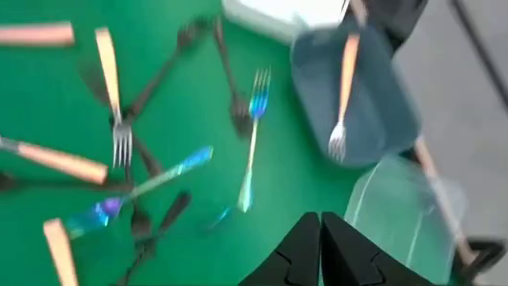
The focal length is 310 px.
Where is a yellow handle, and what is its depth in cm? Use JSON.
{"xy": [79, 167], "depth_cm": 40.0}
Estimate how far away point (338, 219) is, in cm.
9.6
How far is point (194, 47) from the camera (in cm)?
48.2
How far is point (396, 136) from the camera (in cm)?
47.7
